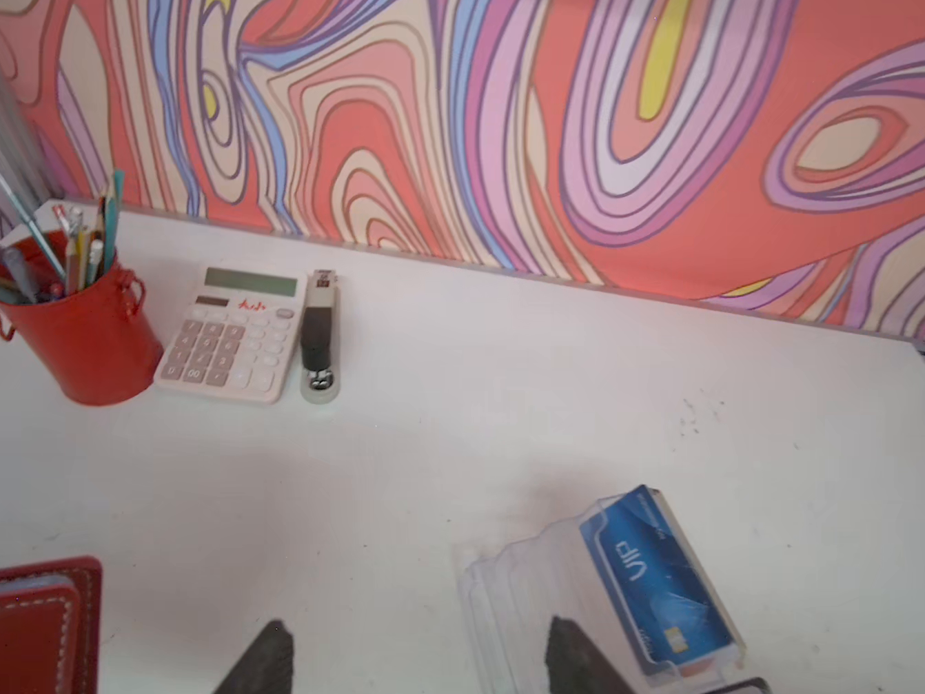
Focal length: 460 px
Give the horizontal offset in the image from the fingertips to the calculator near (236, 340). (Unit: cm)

18.3 cm left

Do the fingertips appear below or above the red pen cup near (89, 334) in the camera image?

below

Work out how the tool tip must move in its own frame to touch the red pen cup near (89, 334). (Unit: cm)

27.0 cm left, 4.7 cm down, 28.9 cm forward

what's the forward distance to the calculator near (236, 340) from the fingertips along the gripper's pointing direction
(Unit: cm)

36.4 cm

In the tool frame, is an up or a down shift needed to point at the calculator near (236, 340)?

down

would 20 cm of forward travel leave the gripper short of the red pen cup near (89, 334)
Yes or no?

yes

